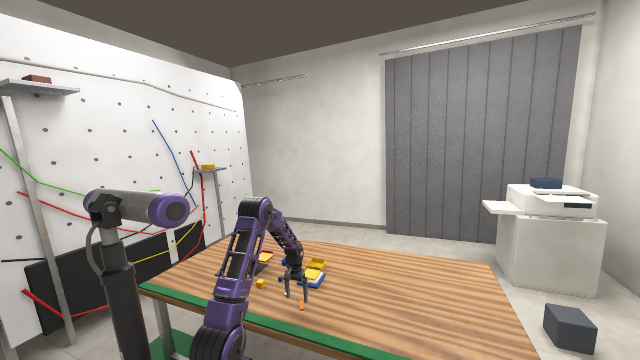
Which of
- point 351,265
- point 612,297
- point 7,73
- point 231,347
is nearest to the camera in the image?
point 231,347

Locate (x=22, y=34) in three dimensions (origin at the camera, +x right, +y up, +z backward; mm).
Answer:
(-2116, 1035, -1638)

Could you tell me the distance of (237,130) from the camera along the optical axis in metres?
3.611

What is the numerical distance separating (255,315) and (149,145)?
2.249 m

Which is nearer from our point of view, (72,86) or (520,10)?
(72,86)

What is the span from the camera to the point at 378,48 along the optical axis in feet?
11.100

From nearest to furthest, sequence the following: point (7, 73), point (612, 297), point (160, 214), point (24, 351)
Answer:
point (160, 214) < point (7, 73) < point (24, 351) < point (612, 297)

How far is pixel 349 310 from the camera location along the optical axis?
1085 mm

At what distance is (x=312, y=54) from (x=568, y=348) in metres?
4.303

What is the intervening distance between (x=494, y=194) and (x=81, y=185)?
4447 mm

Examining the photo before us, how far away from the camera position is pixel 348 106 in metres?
3.701

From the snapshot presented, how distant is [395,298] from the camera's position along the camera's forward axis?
3.765 ft

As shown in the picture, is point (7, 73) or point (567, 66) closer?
point (7, 73)

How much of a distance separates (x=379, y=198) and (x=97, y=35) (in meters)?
4.169

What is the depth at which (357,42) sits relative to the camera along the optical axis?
3478 millimetres

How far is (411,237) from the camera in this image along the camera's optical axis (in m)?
3.504

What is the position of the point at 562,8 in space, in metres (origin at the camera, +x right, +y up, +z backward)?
(2.731, 1.931, -2.594)

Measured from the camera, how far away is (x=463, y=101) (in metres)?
2.983

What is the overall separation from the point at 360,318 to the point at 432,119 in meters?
2.906

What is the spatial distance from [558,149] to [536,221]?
1262 mm

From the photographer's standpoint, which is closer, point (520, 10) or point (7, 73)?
point (7, 73)

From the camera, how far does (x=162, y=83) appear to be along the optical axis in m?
2.541

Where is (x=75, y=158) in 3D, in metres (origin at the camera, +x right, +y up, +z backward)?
(-2.018, 0.177, -1.901)
